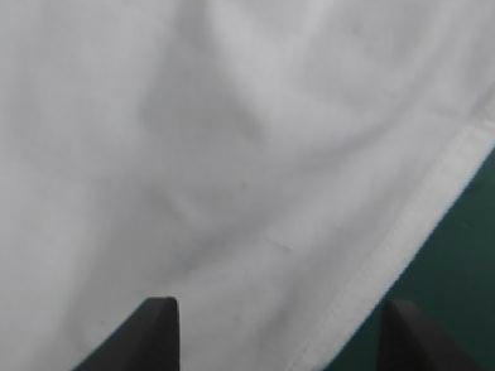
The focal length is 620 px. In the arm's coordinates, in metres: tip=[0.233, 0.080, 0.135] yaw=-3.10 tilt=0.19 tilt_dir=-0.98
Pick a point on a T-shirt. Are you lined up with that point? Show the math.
T-shirt: pixel (183, 134)
Going straight down, the gripper lands at: (295, 253)
Offset right in the image ≈ -0.033 m
Offset up in the image ≈ 0.033 m
Image right, in the arm's axes = (cos(yaw), sin(yaw)) = (cos(-3.10), sin(-3.10)) = (-0.999, -0.042)
Image up, in the arm's axes = (-sin(yaw), cos(yaw)) = (0.042, -0.999)
Move = offset right × image right + offset up × image up = -0.033 × (-0.999, -0.042) + 0.033 × (0.042, -0.999) = (0.034, -0.032) m
Target = tip + move = (0.233, 0.080) + (0.034, -0.032) = (0.267, 0.048) m
Distance to move = √(0.034² + (-0.032)²) = 0.047 m
Lined up (within 0.02 m)? 0.047 ≥ 0.02, so no
